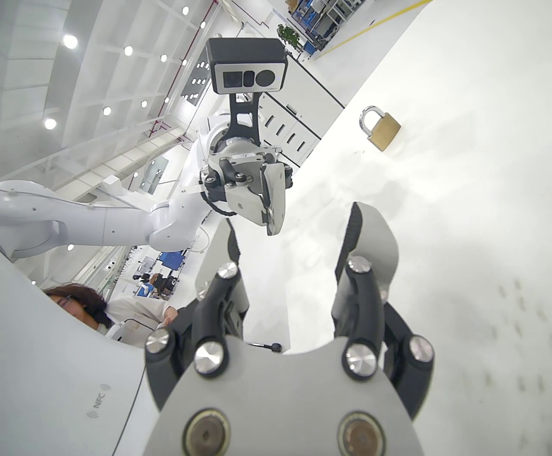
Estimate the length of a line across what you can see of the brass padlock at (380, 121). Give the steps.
Real span ≈ 4.2 cm
Opposite edges: (368, 136), (388, 113)
Span in the image = √((388 - 368)² + (136 - 113)²) = 30 px
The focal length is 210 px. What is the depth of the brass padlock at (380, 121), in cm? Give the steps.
Depth = focal length × real span / span in the image = 210 × 4.2 / 30 = 29.4 cm
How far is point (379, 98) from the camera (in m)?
0.400
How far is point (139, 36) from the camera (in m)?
3.466
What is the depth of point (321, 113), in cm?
211.9
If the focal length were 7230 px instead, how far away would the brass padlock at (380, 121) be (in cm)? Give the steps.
Depth = focal length × real span / span in the image = 7230 × 4.2 / 30 = 1012.2 cm
